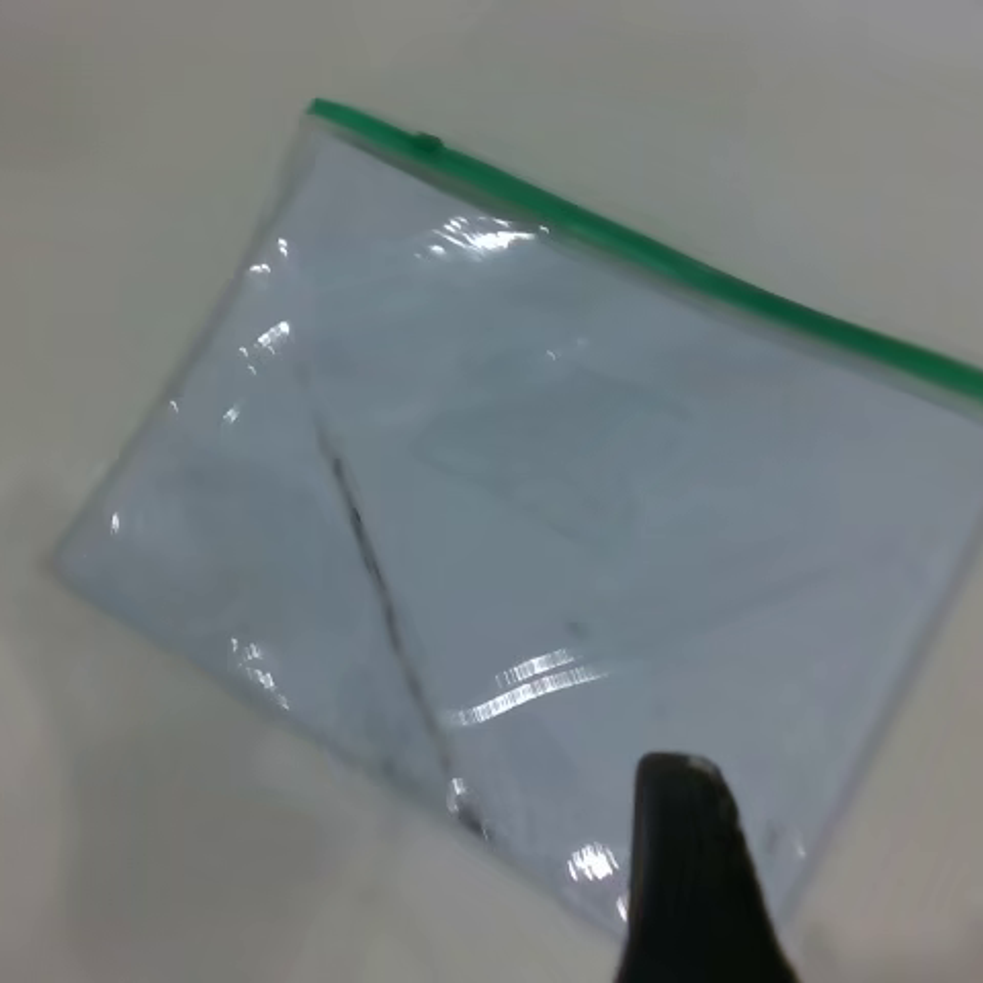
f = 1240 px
Query: the bag, width
A rough figure will do.
Result: Around 29 cm.
Query: How much distance separates the camera from the zipper? A rough figure will do.
Result: Around 47 cm.
Query: Please compute the straight-line distance between the bag at (568, 492) and the zipper at (670, 257). A rough figure will do.
Result: Around 10 cm.
